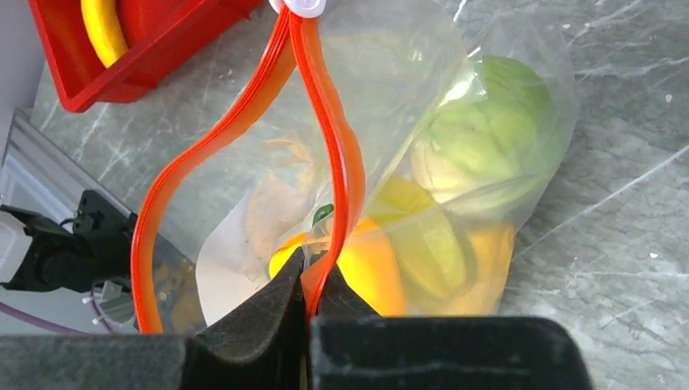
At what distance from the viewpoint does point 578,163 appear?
32.6cm

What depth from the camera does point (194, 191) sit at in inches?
19.19

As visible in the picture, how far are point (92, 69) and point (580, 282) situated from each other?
53.2 cm

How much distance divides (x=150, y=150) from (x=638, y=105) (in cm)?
48.0

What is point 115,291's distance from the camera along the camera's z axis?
1.755 ft

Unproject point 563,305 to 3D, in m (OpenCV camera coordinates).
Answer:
(0.166, 0.084, 0.335)

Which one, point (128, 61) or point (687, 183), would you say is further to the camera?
point (128, 61)

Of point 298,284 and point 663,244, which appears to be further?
point 663,244

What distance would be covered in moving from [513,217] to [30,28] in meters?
0.662

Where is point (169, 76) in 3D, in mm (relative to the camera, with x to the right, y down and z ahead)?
(-199, -135, 494)

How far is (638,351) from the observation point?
0.316m

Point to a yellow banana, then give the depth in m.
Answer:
(98,13), 0.487 m

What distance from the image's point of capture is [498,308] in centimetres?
34.5

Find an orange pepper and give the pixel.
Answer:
(368, 277)

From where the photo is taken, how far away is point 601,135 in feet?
1.049

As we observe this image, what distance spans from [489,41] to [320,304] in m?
0.314

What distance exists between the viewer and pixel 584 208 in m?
0.326

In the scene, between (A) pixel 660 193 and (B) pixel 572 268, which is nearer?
(A) pixel 660 193

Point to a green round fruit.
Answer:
[484, 140]

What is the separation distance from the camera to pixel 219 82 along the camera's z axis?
46.4cm

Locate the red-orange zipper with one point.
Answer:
(227, 136)
